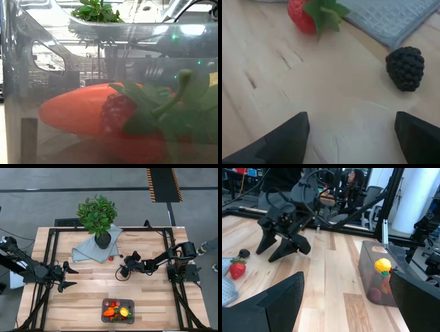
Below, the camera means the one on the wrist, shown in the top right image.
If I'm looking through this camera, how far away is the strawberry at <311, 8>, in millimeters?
126 mm.
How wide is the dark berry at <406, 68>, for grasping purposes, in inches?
0.8 in.
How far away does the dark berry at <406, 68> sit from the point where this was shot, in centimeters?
11.1 cm.
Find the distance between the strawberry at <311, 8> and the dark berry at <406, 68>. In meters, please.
0.072 m.
